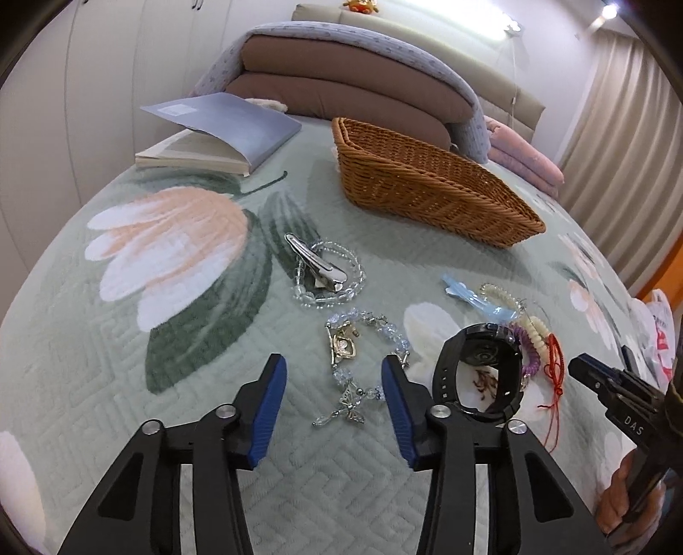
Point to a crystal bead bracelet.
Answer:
(363, 342)

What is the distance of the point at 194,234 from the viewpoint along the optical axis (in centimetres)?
18.3

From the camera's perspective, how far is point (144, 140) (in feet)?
2.881

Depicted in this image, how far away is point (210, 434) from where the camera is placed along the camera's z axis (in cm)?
6.2

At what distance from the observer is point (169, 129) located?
1.047 m

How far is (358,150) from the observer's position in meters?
0.207

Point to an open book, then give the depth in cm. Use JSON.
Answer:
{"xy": [222, 128], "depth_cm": 25.6}

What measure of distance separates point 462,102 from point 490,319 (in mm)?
672

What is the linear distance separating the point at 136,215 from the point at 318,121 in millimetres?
496

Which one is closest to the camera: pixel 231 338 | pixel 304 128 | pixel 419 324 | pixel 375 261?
pixel 231 338

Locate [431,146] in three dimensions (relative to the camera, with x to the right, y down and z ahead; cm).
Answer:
(14.8, -22.6, 34.4)

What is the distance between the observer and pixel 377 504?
0.096m

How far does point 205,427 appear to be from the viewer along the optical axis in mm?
65

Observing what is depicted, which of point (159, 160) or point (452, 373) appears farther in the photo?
point (159, 160)

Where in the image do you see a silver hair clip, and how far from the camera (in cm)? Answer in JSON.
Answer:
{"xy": [316, 265], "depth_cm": 18.0}

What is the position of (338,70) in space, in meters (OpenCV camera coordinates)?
(0.006, -0.525, 0.459)

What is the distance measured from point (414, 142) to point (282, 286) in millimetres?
319

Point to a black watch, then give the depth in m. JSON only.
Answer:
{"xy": [478, 372], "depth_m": 0.163}

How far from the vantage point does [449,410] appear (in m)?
0.074

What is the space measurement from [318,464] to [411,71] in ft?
2.504

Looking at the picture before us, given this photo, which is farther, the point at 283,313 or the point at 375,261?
the point at 375,261
